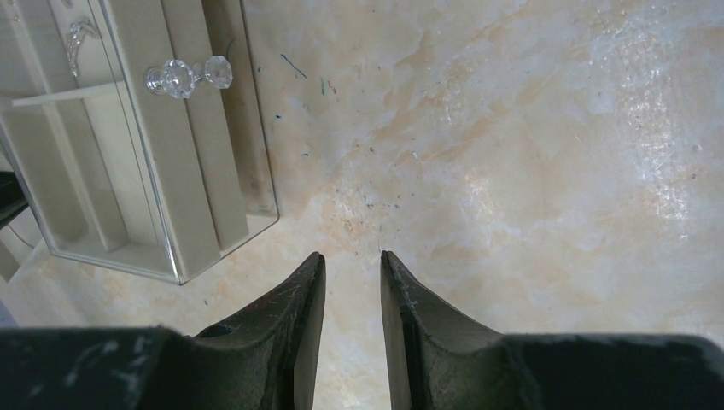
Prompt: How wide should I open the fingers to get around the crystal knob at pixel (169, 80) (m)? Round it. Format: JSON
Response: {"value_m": 0.02}

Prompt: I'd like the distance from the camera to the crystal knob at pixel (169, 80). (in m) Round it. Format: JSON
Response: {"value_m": 0.18}

